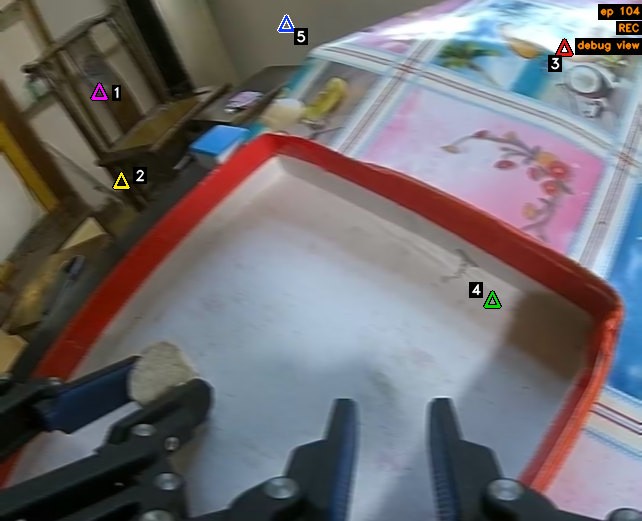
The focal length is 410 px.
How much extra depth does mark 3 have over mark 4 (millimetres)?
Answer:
58 mm
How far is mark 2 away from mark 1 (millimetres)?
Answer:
345 mm
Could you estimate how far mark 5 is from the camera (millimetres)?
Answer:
1378 mm
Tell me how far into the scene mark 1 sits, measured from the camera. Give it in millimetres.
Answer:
1243 mm
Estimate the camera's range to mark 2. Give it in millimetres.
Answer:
1355 mm
